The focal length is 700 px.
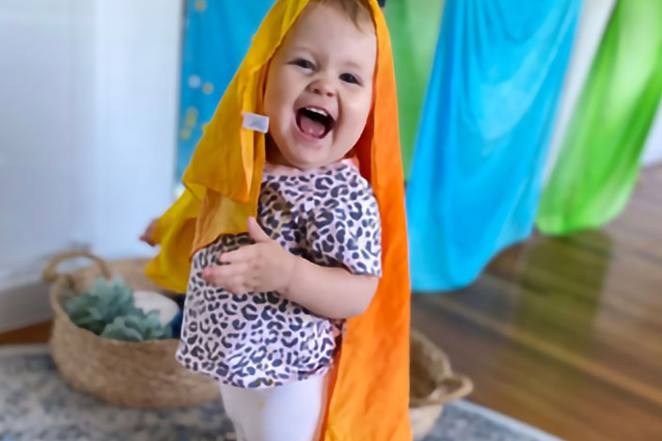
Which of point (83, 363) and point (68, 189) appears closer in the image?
point (83, 363)

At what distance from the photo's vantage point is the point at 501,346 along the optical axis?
5.66 ft

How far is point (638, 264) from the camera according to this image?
2.38m

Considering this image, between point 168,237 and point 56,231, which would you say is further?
point 56,231

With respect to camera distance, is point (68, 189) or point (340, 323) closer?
point (340, 323)

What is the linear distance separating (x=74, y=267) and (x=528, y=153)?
1228 mm

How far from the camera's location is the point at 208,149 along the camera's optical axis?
0.81 metres

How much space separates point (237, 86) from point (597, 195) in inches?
83.3

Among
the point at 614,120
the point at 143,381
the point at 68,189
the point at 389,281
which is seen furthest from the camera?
the point at 614,120

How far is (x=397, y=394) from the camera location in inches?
34.3

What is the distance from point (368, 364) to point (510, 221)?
1399mm

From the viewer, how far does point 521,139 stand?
1923mm

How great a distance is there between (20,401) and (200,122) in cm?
67

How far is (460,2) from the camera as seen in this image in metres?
1.46

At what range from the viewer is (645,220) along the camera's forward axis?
2.83m

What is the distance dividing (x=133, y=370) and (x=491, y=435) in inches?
27.2

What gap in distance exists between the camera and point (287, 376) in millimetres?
800

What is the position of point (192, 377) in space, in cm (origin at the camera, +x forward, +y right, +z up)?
(128, -25, -28)

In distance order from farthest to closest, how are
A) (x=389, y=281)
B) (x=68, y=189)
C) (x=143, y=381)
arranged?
(x=68, y=189) > (x=143, y=381) > (x=389, y=281)

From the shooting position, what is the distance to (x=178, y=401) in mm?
1300

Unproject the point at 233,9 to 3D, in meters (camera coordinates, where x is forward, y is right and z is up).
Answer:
(1.43, -0.20, 0.43)

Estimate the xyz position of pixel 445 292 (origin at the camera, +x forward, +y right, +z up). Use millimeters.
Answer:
(1942, 318, -201)

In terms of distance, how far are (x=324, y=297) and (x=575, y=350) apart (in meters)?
1.21
